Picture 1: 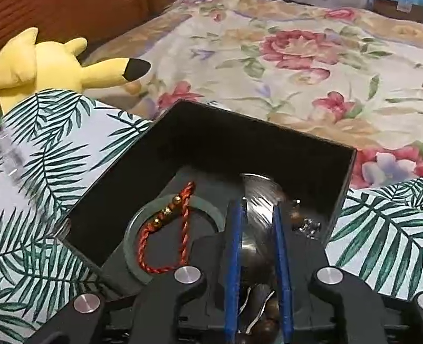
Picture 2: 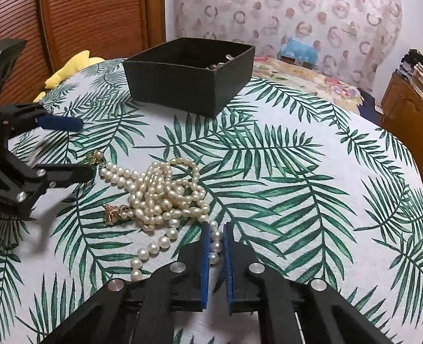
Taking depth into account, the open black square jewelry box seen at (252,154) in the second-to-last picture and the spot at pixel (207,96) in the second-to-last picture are 597 millimeters apart.
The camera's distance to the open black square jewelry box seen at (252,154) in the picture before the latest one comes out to 212 millimeters.
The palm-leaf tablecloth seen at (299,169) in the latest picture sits 164 millimeters from the camera.
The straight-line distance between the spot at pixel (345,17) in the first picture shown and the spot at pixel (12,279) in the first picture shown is 1233 millimeters.
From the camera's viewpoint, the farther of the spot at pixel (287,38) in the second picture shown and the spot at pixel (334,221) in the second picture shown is the spot at pixel (287,38) in the second picture shown.
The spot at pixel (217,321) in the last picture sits 91 millimeters from the camera.
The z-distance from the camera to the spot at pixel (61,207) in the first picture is 250 millimeters.
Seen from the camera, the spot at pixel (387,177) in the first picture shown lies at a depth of 531 millimeters.
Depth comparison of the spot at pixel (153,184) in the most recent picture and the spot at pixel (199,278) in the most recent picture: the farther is the spot at pixel (153,184) in the most recent picture.
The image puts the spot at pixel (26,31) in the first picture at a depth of 601 millimeters.
